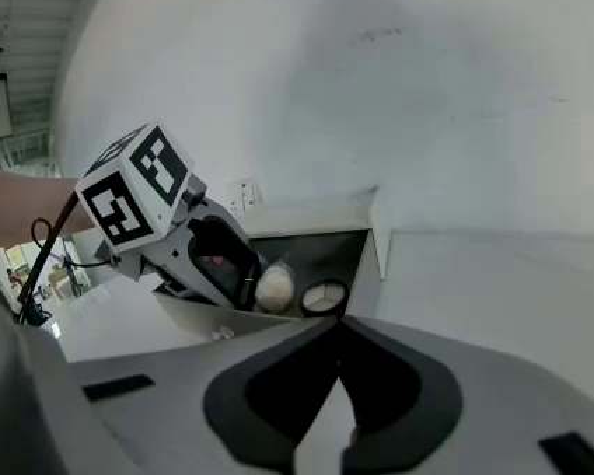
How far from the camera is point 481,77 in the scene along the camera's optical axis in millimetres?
168

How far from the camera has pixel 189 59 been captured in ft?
1.247

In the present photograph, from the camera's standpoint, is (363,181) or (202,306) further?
(363,181)

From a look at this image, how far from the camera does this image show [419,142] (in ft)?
0.825

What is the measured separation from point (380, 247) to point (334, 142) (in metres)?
0.189

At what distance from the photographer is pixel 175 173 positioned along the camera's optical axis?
17.3 cm

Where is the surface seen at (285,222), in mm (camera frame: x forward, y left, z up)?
(297, 17, 21)

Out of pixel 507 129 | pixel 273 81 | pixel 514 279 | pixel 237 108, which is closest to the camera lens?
pixel 514 279

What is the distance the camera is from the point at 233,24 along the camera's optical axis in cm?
29.9

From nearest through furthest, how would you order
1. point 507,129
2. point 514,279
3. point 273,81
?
point 514,279, point 507,129, point 273,81

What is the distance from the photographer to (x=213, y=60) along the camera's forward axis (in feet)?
1.162

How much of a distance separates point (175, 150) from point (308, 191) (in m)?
0.242

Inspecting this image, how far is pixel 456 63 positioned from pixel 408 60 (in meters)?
0.068

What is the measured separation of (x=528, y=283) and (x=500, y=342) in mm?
87

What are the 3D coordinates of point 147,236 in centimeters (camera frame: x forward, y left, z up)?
(14.9, 11.2, -0.1)

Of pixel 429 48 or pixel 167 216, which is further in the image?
pixel 429 48

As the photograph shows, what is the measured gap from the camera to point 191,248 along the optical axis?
0.203 meters

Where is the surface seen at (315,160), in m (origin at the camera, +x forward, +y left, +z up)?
(0.345, -0.030, 0.131)

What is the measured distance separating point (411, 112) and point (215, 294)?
0.335m

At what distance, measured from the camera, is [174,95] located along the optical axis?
17.54 inches

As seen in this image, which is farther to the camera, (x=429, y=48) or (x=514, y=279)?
(x=429, y=48)

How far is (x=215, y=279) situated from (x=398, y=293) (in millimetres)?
189

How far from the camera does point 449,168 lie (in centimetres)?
24.6
